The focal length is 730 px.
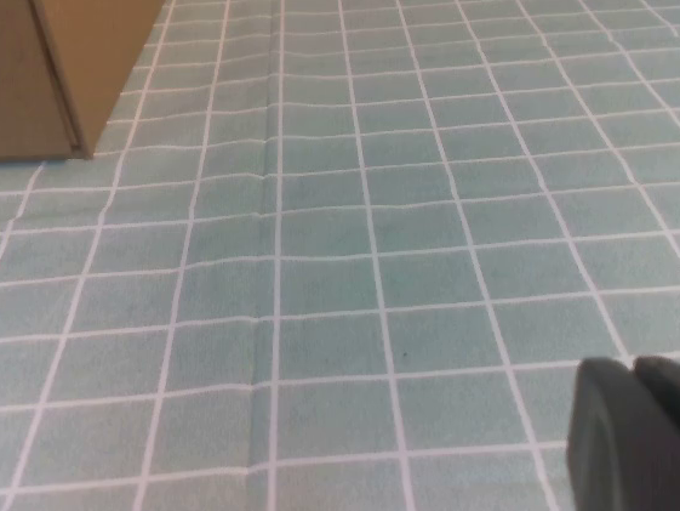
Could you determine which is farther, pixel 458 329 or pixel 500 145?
pixel 500 145

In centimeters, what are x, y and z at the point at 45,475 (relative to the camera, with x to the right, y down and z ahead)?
(-10.8, 8.1, 27.1)

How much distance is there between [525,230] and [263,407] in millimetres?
162

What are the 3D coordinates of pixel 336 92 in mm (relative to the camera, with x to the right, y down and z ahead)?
(-2, -109, 492)

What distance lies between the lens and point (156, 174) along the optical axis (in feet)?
1.403

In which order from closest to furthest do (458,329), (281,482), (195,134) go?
(281,482) → (458,329) → (195,134)

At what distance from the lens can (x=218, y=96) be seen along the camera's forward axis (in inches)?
19.62

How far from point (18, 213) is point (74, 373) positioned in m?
0.135

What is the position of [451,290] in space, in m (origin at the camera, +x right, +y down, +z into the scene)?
(0.051, 0.016, 0.334)

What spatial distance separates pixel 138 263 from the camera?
0.364 meters

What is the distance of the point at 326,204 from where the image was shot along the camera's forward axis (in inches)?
15.50

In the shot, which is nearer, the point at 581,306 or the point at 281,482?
the point at 281,482

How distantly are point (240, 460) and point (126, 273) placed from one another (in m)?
0.130

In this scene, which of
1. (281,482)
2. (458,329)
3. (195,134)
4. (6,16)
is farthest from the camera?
(195,134)

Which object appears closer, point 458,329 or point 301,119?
point 458,329

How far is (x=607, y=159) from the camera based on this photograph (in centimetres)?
40.9

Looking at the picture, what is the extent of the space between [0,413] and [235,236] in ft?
0.448

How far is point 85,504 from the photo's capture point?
260mm

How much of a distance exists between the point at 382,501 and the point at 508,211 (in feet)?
0.591

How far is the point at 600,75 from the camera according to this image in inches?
19.10

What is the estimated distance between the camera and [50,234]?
0.388 m

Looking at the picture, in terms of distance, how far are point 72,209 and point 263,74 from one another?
180 mm

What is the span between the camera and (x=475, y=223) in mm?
372
